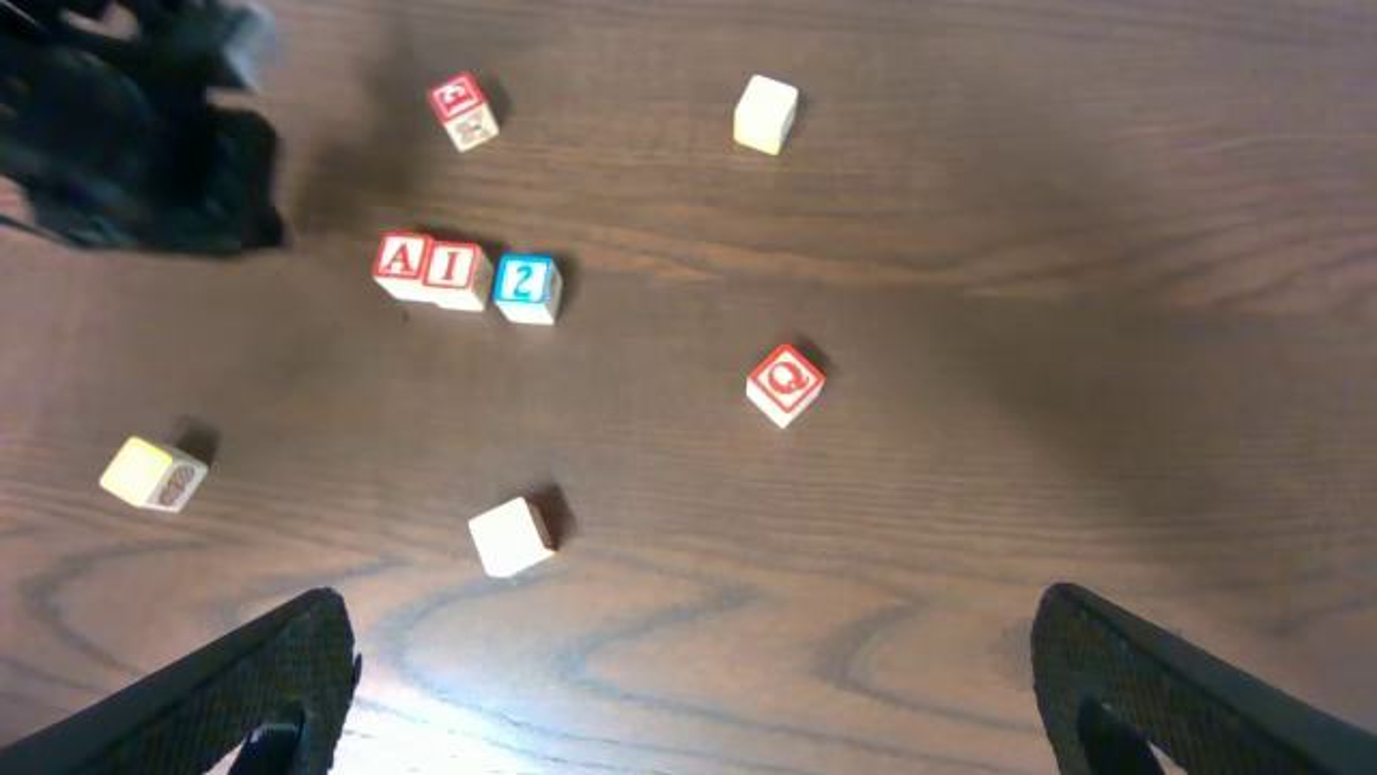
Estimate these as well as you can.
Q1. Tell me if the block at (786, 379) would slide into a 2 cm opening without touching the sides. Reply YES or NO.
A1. NO.

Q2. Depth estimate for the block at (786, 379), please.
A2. Maybe 14.7 in.

